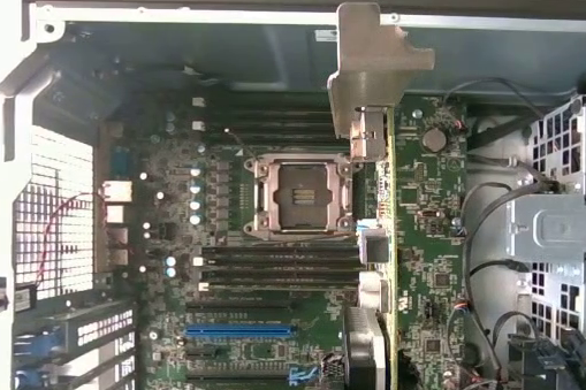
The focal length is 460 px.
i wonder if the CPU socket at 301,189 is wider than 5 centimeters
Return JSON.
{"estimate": true}
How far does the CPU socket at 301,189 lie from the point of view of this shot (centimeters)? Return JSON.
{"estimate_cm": 39.3}
